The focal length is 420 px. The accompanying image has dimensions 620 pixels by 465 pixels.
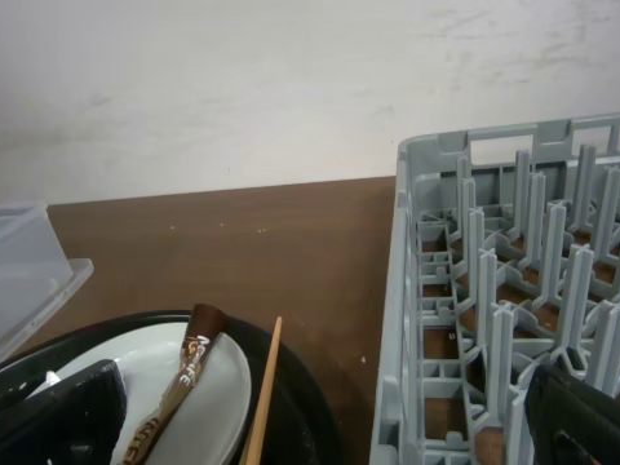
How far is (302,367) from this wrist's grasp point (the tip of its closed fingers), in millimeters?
225

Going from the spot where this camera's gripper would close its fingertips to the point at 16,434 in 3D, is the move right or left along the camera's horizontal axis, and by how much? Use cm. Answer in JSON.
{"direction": "left", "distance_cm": 4.6}

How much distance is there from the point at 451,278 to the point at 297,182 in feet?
1.156

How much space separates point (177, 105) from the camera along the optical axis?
64.0 centimetres

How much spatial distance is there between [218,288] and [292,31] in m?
0.346

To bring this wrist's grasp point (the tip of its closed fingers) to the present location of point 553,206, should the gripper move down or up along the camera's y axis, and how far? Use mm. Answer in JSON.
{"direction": "up", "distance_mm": 53}

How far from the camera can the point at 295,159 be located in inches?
25.33

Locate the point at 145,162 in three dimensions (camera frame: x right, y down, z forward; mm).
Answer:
(-276, -118, 707)

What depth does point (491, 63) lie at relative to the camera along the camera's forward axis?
0.514 m

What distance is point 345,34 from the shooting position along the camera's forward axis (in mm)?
535

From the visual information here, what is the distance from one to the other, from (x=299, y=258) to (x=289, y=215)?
0.375ft

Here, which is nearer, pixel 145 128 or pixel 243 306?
pixel 243 306

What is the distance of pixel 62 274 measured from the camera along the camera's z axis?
0.506m

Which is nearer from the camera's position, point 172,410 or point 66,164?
point 172,410

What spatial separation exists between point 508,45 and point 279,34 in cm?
28.8

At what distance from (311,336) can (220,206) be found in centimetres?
34.3

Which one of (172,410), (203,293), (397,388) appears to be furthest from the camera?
(203,293)

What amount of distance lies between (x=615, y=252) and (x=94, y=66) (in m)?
0.709

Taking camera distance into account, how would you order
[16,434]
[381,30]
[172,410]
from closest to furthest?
[16,434] < [172,410] < [381,30]

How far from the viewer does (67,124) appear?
2.307ft

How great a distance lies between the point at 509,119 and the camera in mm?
544

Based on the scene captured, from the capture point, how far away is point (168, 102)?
641 mm

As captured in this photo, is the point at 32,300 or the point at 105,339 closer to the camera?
the point at 105,339

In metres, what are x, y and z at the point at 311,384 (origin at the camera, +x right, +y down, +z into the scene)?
(0.002, 0.107, 0.294)

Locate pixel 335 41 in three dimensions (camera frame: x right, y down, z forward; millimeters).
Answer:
(33, -248, 543)

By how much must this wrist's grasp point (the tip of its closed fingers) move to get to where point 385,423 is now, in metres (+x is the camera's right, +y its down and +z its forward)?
(0.029, 0.043, 0.074)

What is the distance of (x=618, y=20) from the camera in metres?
0.461
